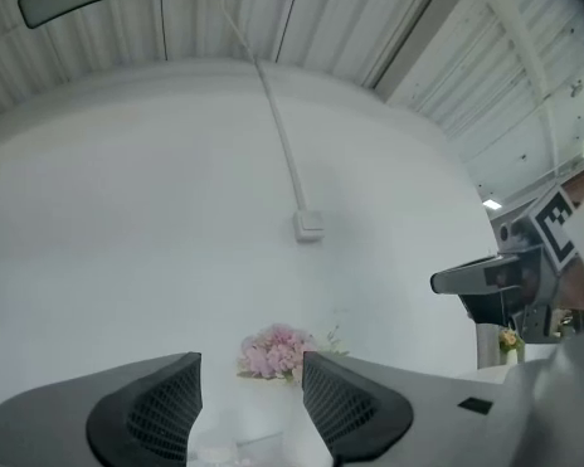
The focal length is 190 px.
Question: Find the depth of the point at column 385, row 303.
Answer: Approx. 62.3 centimetres.

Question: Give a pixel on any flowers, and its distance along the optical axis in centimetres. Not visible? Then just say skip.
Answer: column 276, row 350, 27.2 centimetres

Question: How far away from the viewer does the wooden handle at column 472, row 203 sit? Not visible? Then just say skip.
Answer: skip

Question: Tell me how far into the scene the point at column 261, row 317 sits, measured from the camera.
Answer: Approx. 46.4 centimetres.

